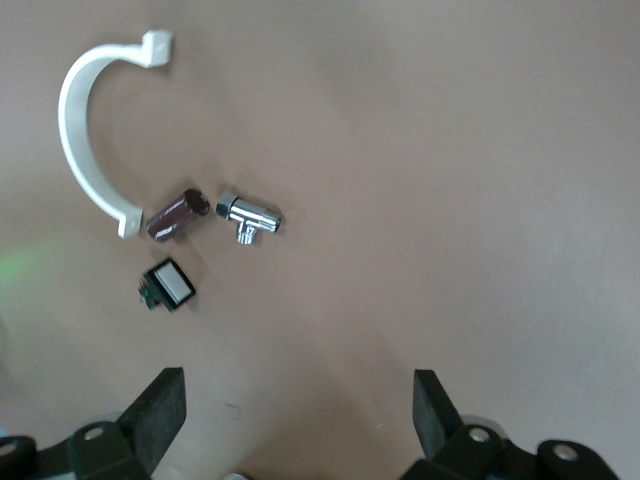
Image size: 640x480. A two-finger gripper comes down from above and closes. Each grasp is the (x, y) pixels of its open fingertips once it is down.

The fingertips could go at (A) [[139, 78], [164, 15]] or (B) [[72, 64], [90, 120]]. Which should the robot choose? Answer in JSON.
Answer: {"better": "A", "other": "slips"}

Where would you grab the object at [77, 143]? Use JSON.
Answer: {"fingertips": [[60, 80], [103, 105]]}

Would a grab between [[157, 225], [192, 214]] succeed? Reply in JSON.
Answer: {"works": false, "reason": "finger_hits_object"}

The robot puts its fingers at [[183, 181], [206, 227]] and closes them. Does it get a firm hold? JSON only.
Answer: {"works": true}

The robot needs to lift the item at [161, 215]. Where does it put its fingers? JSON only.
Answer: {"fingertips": [[166, 194], [195, 234]]}

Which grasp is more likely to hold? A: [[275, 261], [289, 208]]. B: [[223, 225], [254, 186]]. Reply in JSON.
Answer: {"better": "B", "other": "slips"}

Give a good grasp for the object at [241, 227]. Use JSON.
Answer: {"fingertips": [[242, 247], [255, 192]]}

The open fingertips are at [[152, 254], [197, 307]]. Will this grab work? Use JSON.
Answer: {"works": true}

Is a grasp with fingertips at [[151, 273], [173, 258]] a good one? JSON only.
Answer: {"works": true}

